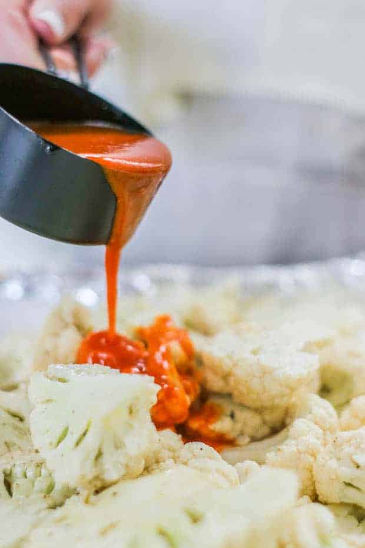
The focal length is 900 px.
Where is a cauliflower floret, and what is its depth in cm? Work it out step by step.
Position in the image: (92, 423)
Edge pixels: (29, 392), (151, 449)
Size in the image = √((151 - 29)² + (449 - 392)²) = 135 px
Physical size ≈ 4.0 cm
Distance from the camera = focal length · physical size / size in the image = 900 · 4.0 / 135 = 26.7 cm
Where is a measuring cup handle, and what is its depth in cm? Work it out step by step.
Position in the image: (78, 58)
Edge pixels: (39, 45), (87, 71)
Size in the image = √((87 - 39)² + (71 - 45)²) = 55 px
Physical size ≈ 2.2 cm
Distance from the camera = focal length · physical size / size in the image = 900 · 2.2 / 55 = 36.0 cm
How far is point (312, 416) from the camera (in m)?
0.304
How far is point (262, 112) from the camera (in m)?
0.484
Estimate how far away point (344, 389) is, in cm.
32.9
